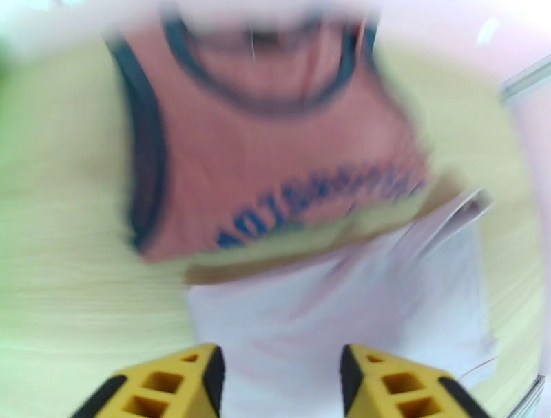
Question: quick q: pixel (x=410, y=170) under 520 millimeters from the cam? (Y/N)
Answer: Y

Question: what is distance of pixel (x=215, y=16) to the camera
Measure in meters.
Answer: 0.267 meters.

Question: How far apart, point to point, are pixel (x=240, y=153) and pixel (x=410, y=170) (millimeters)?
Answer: Best guess: 169 millimeters.

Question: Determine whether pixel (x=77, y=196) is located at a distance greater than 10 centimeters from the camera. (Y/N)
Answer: Y

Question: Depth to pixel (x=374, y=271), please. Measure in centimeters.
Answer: Close to 26.8 centimeters.

